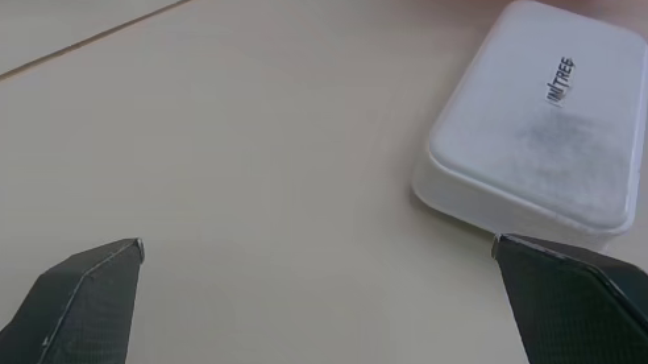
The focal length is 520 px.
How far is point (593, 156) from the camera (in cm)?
20.7
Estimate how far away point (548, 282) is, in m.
0.083
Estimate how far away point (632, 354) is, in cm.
6.4
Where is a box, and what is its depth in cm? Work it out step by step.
Location: (536, 116)
Opposite edges: (449, 98), (641, 155)
Size in pixels = √((641 − 449)² + (155 − 98)²) = 200 px
True size ≈ 8.0 cm
Distance = focal length × true size ÷ size in pixels = 520 × 8.0 ÷ 200 = 20.8 cm
